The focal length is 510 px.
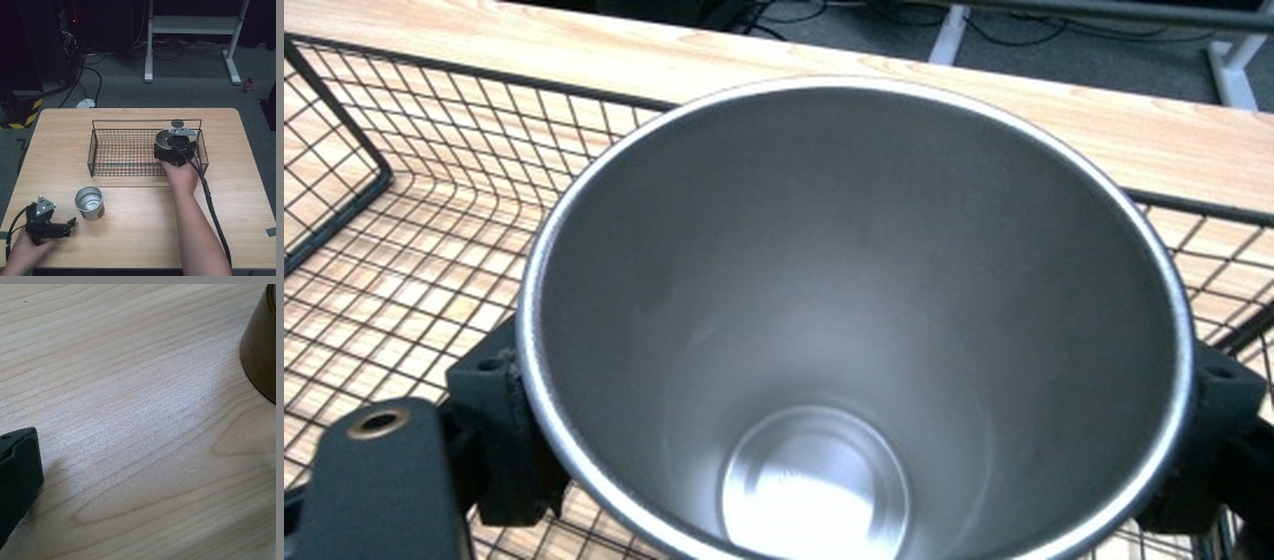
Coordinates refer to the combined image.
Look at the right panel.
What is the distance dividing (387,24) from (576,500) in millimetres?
390

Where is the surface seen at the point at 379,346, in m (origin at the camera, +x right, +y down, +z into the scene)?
(-0.157, 0.026, 0.198)

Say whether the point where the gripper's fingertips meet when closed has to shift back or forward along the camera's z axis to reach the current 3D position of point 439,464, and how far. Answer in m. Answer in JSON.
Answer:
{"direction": "back", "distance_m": 0.058}

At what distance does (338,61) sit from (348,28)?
48 mm

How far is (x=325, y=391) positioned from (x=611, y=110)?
18.7cm

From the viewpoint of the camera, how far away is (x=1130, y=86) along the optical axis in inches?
52.03

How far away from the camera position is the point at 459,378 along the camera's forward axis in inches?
2.59

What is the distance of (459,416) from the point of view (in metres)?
0.068

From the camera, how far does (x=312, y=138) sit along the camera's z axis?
0.282m

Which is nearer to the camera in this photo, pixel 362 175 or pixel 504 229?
pixel 504 229

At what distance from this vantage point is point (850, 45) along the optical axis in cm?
151.3

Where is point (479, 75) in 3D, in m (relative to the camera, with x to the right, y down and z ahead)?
(-0.108, -0.074, 0.183)

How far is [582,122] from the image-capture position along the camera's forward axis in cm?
28.4

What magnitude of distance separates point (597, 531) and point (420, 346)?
0.108 meters

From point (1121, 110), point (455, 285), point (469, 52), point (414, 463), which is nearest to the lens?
point (414, 463)

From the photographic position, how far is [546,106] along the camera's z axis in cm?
29.6

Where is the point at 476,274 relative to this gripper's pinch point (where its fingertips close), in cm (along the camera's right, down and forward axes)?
(-14.0, -0.9, 10.7)

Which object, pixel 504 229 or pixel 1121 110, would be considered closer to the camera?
pixel 504 229

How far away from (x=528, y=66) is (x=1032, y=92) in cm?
30.7

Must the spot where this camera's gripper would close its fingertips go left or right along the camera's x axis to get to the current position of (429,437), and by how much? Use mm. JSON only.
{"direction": "left", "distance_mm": 49}

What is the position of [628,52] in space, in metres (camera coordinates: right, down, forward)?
(-0.097, -0.147, 0.327)

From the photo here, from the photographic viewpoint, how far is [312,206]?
0.819ft

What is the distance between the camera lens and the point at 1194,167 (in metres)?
0.245

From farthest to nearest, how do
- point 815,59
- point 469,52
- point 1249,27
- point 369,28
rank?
point 369,28 > point 469,52 > point 815,59 > point 1249,27

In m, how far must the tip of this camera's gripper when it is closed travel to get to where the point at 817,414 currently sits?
0.041

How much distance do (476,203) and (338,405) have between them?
4.07 inches

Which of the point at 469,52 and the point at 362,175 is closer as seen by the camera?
the point at 362,175
